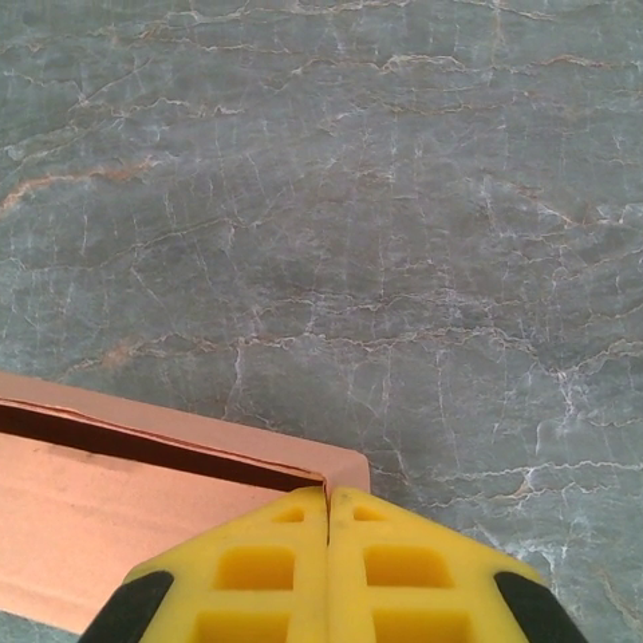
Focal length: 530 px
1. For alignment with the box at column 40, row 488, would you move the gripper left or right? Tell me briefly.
Hmm, left.
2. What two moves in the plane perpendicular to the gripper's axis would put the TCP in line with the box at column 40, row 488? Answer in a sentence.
You'd move 2.9 in to the left and 0.9 in down.
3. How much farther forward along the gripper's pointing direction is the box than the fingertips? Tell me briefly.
Approx. 1.2 in.
